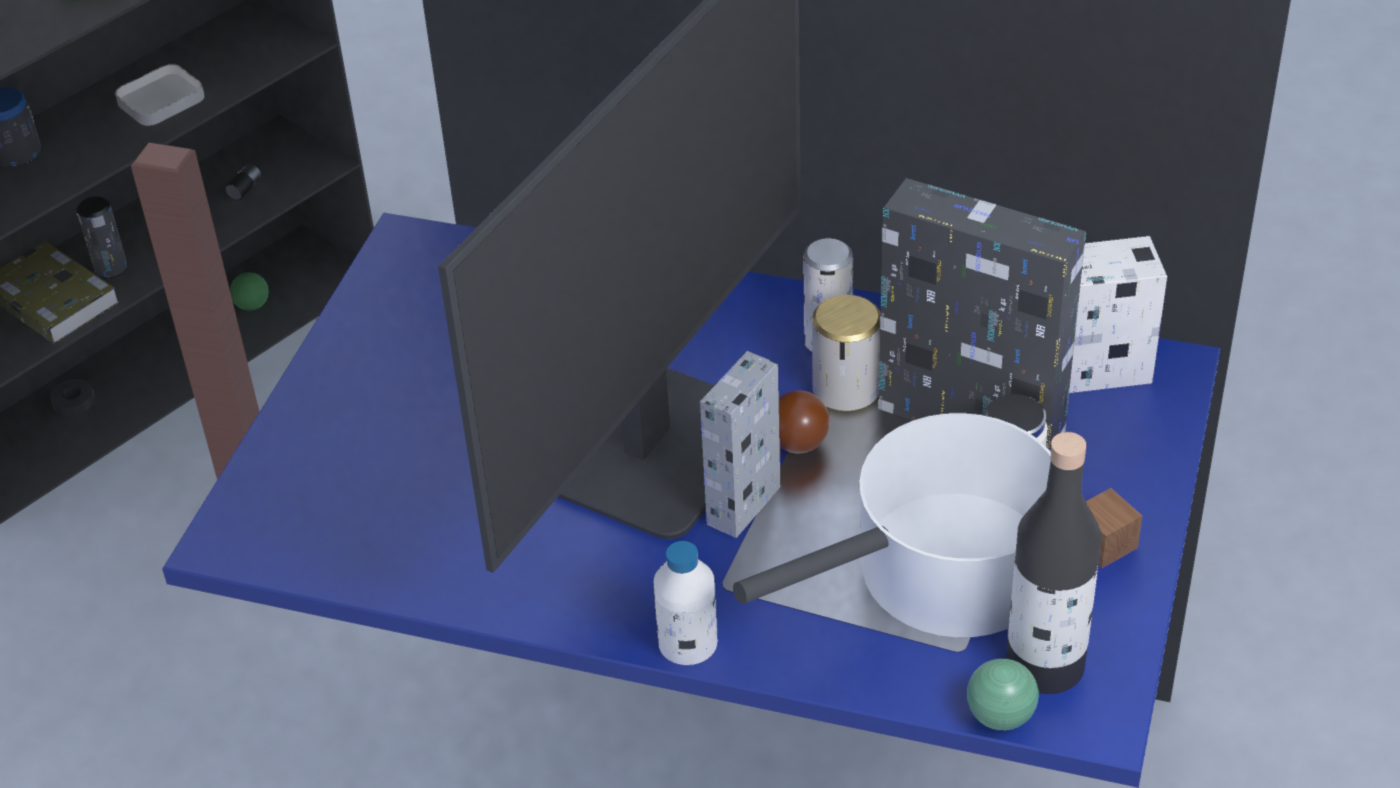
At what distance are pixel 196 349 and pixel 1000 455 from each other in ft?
4.79

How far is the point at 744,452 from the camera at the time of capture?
221.3 centimetres

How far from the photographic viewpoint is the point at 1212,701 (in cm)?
321.0

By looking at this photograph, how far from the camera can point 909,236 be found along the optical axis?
221.8cm

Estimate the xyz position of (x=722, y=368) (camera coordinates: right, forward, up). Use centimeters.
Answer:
(2.5, 246.5, 2.8)

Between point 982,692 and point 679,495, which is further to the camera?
point 679,495

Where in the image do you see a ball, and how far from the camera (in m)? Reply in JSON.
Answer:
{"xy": [1002, 694], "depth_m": 2.044}

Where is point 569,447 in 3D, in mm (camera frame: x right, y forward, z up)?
(-127, 2159, -52)

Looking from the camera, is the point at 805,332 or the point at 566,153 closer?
the point at 566,153

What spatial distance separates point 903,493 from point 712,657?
0.28m

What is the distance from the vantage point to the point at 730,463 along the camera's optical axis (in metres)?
2.20

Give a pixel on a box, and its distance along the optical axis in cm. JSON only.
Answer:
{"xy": [975, 306], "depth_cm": 223.5}

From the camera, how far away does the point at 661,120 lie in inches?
82.72

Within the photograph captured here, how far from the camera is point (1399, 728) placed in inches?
124.50

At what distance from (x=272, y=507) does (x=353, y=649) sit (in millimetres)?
1046

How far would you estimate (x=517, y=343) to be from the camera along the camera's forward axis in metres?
1.99

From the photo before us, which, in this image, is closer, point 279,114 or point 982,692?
point 982,692

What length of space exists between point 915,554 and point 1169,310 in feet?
2.50

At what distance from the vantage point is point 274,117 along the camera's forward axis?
12.803ft
